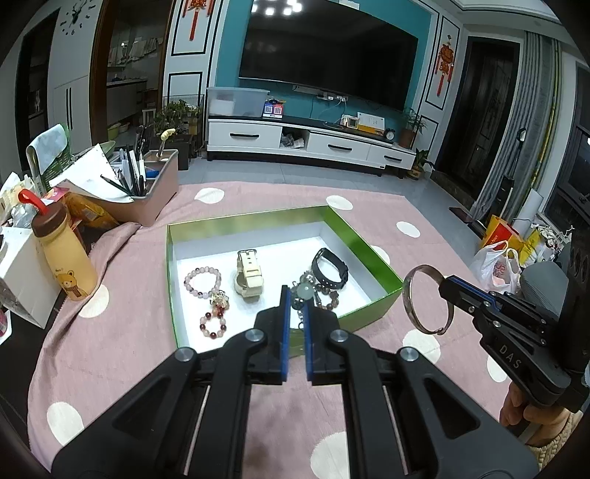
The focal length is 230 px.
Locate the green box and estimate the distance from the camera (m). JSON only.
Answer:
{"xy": [372, 254], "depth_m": 0.320}

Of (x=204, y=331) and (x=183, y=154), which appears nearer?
(x=204, y=331)

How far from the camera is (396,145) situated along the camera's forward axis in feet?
6.81

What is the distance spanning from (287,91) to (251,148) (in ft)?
2.15

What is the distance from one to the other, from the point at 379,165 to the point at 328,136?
2.107 feet

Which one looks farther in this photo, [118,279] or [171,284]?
[118,279]

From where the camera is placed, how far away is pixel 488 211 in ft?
5.44

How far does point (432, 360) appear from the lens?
0.825ft

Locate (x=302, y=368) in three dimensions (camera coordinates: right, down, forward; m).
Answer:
(0.008, 0.160, 0.235)

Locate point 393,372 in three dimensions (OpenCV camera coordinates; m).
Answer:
(0.033, 0.047, 0.060)

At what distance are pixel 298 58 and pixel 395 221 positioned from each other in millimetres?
1789

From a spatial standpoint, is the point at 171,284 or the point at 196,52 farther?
the point at 196,52

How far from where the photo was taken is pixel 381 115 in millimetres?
2019

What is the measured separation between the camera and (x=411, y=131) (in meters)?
2.06

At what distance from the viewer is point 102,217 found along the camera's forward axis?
11.97 inches

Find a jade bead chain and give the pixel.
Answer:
(302, 292)

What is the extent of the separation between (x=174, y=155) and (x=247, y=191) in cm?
19.8

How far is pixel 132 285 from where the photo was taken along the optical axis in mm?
270

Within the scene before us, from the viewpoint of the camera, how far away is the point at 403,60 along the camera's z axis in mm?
1595

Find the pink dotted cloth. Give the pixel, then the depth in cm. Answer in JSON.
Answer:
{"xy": [121, 342], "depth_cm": 19.9}
